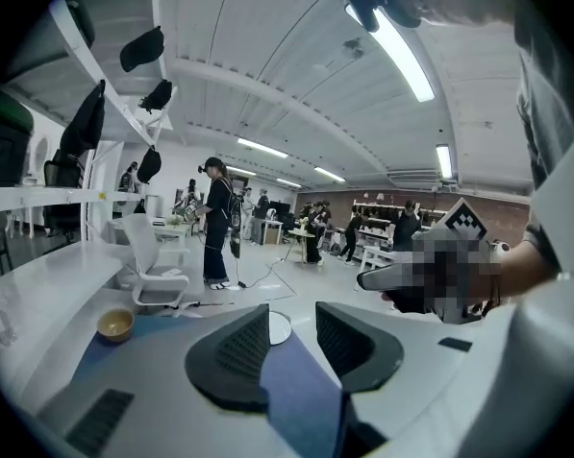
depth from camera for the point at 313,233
Roughly 10.4 ft.
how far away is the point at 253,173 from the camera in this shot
Roughly 16.3 ft.
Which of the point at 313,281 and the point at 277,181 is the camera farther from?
The point at 277,181.
